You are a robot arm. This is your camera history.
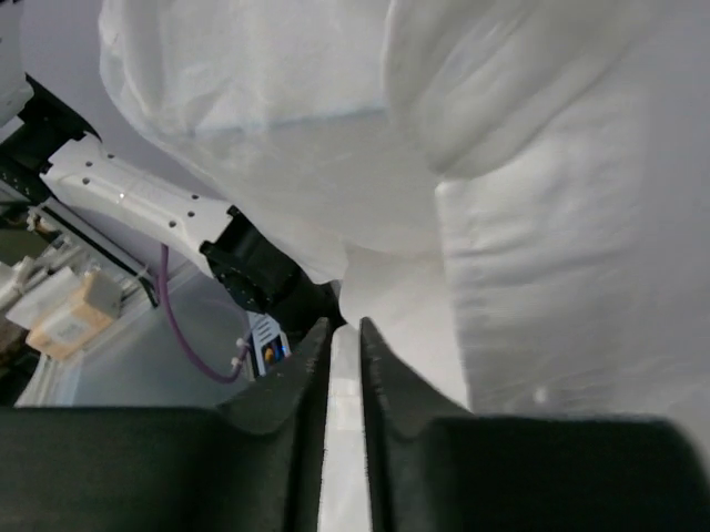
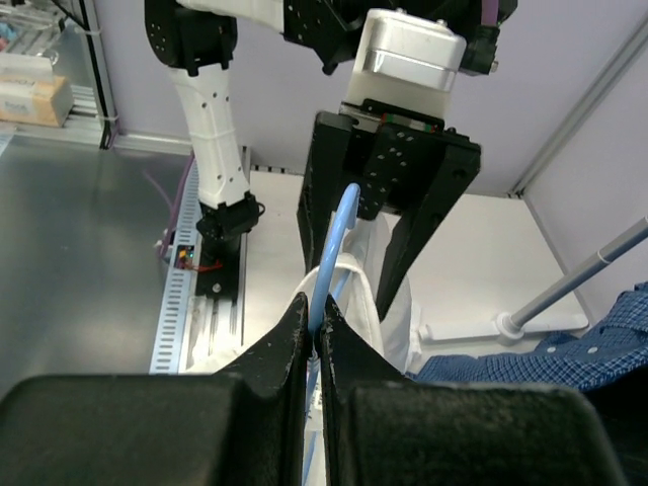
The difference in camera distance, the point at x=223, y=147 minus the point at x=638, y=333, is 0.17 meters.
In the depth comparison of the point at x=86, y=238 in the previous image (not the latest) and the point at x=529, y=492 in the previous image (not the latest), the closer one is the point at x=529, y=492 in the previous image (not the latest).
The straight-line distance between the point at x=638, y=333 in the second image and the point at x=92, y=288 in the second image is 0.71 meters.
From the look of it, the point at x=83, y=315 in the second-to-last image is 0.73 meters from the camera.
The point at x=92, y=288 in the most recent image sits 0.62 meters from the camera.
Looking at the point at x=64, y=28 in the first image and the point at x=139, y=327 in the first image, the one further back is the point at x=139, y=327 in the first image.
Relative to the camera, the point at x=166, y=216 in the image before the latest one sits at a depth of 0.41 meters.
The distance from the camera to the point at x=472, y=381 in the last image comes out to 0.49 meters.
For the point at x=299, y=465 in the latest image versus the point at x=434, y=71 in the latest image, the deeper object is the point at x=434, y=71 in the latest image.
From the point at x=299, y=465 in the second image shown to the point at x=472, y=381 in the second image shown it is 0.48 meters.
